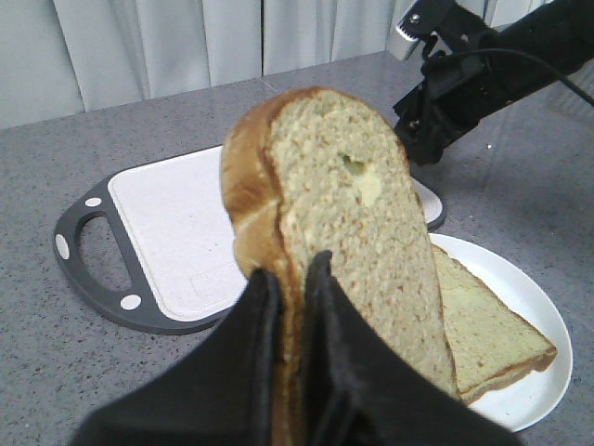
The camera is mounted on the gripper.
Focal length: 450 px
Q: Where in the image do you see any thick speckled bread, and how far from the camera (in meters)? Not visible? Then just say "n/a".
A: (343, 233), 0.141 meters
Q: Point to a can. Not visible? Then just say "n/a".
A: n/a
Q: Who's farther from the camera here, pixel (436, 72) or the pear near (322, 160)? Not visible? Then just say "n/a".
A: n/a
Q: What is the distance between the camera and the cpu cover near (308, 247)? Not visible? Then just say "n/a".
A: n/a
Q: how far is it pixel (411, 111) to pixel (573, 381)
A: 0.240 meters
Q: Pixel (215, 190) closer than 0.8 meters to the lens? Return a boolean.
A: True
